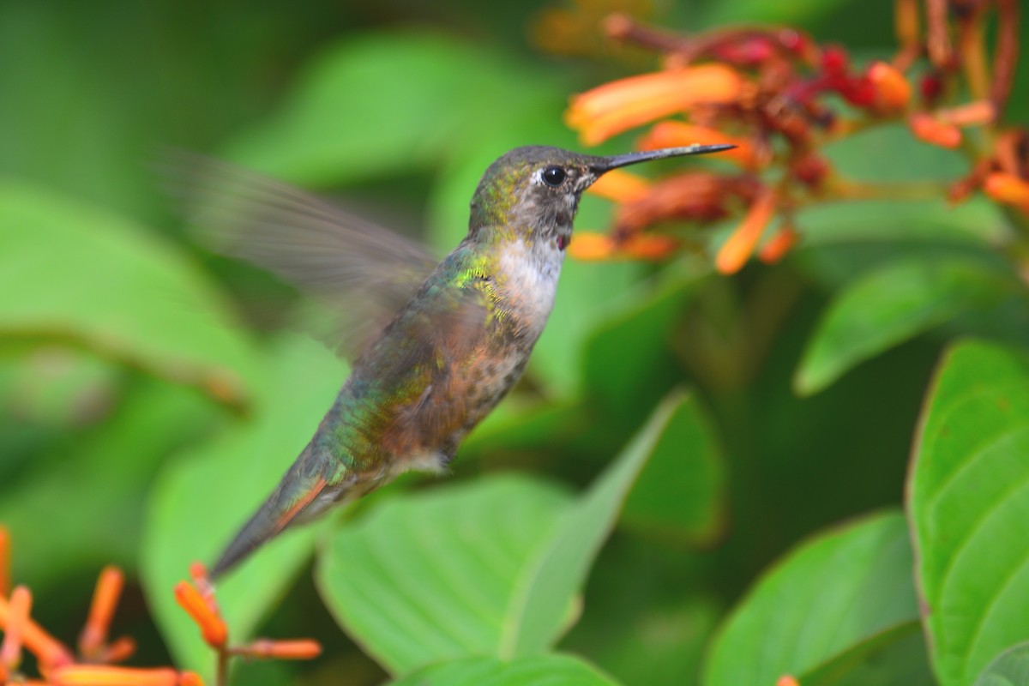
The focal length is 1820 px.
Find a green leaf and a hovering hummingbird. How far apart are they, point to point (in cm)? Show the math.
Green leaf: pixel (474, 562), depth ≈ 28.7 cm
Hovering hummingbird: pixel (412, 318), depth ≈ 23.7 cm
Difference across the image ≈ 3.8 cm
Depth difference = 28.7 − 23.7 = 5.0 cm
Straight-line distance = √(difference across the image² + depth difference²) = √(3.8² + 5.0²) = 6.3 cm
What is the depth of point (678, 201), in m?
0.258
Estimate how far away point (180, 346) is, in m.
0.342
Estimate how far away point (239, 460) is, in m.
0.313
